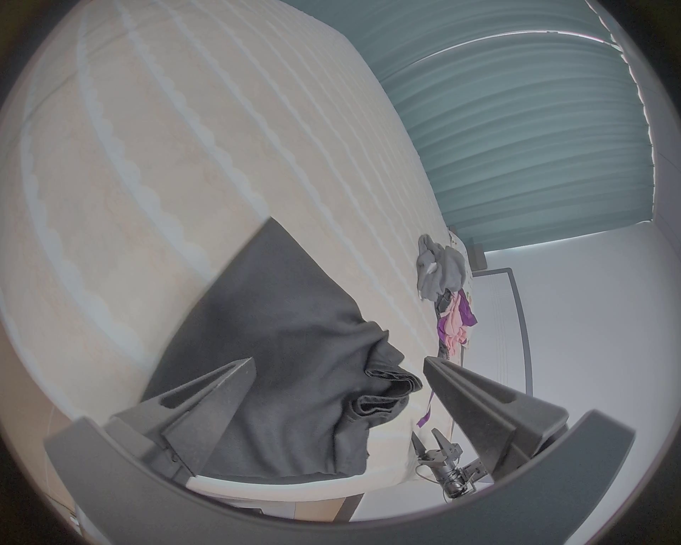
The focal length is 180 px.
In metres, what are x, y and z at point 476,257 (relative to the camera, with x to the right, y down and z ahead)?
(1.232, -0.143, 1.433)

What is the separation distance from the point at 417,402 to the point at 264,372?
0.453 m

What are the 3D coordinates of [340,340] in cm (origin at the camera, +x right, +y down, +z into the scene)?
(0.0, 7.4, 19.4)

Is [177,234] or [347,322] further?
[347,322]

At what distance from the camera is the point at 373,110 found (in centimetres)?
49.3

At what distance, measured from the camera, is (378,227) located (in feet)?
1.114

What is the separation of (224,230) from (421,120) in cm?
158.5

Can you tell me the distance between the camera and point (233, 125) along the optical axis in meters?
0.142

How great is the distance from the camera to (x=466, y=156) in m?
1.079

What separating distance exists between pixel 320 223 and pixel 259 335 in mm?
147

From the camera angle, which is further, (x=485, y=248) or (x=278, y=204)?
(x=485, y=248)

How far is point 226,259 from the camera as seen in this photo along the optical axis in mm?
134

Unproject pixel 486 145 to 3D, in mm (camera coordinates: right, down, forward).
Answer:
(1066, -930, 947)

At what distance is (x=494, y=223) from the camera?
1.310m

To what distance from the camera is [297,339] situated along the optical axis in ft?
0.512

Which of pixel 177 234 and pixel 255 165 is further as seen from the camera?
pixel 255 165

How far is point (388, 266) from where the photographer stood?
349mm

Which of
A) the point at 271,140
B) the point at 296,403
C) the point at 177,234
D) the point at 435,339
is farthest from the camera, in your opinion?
the point at 435,339

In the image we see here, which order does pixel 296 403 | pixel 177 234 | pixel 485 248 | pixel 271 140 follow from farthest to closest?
1. pixel 485 248
2. pixel 271 140
3. pixel 296 403
4. pixel 177 234

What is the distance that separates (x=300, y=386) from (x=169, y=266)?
144 mm

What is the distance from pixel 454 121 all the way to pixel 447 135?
0.118 meters

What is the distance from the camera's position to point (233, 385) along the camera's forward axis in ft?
0.231

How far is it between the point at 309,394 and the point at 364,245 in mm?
219
